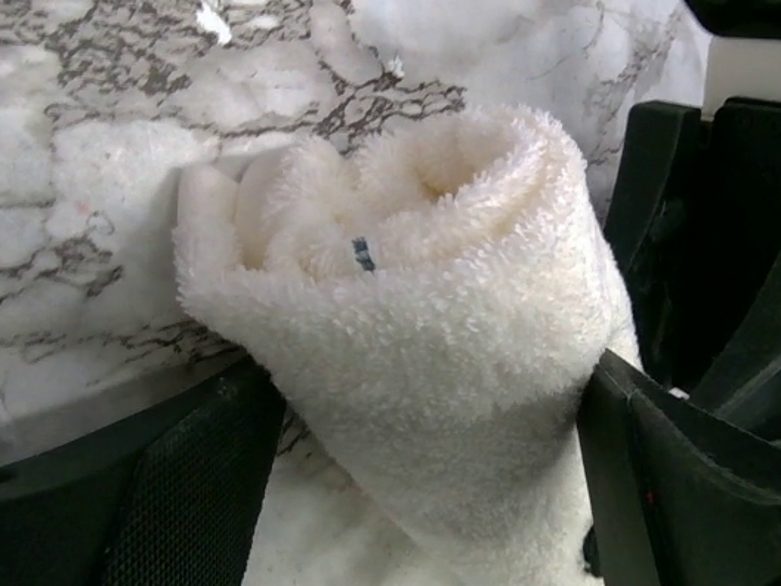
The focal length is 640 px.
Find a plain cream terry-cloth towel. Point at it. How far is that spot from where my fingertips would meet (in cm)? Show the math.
Where the fingertips would meet: at (426, 358), depth ≈ 14.9 cm
Plain cream terry-cloth towel: at (403, 270), depth ≈ 11.0 cm
Forward = object depth − fingertip depth = 11.0 − 14.9 = -3.9 cm
Right of the fingertips ≈ -0.2 cm
Down from the fingertips ≈ -2.0 cm
Straight-line distance = √(forward² + right² + down²) = √((-3.9)² + (-0.2)² + (-2.0)²) = 4.4 cm
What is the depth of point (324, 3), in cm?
16.1
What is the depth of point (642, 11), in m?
0.30
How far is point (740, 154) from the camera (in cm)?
18.6
